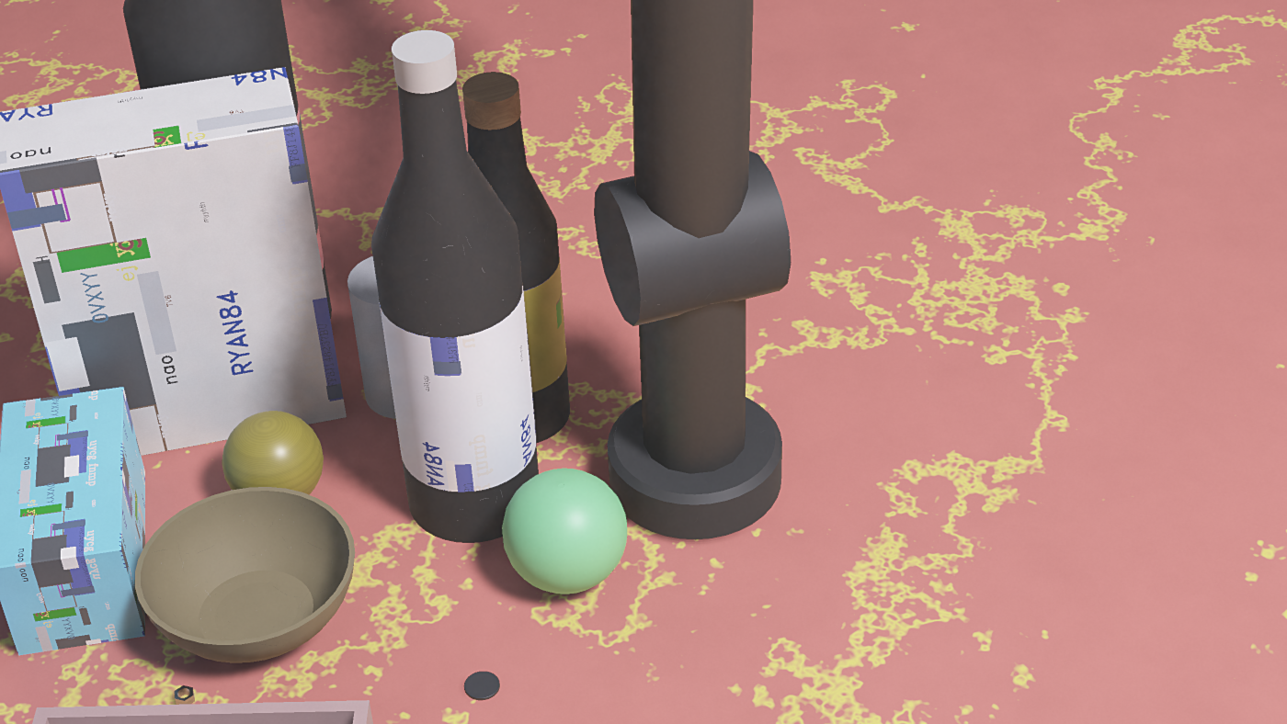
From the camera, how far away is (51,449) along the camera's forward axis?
1.13 meters

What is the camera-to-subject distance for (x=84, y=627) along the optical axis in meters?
1.10

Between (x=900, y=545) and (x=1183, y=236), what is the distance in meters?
0.35

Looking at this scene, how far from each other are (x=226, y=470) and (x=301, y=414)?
84mm

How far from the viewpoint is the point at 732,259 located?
105.0cm

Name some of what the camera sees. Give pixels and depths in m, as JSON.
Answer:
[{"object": "coin", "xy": [482, 685], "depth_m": 1.080}, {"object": "box", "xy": [71, 521], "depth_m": 1.089}]

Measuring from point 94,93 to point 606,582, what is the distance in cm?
63.7

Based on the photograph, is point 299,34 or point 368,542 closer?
point 368,542

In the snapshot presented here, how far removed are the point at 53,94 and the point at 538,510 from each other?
643mm

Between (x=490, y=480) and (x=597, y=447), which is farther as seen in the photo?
(x=597, y=447)

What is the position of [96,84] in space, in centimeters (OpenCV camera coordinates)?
(-40.6, -20.6, 153.8)

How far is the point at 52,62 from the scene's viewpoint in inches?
61.61

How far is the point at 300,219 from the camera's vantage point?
1.15 m

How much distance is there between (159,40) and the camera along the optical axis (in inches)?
44.96

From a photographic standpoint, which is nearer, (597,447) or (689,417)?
(689,417)

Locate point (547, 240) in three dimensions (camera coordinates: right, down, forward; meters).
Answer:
(-0.053, -0.067, 1.144)

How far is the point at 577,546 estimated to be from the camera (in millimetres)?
1088

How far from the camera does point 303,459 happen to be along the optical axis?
1159 mm
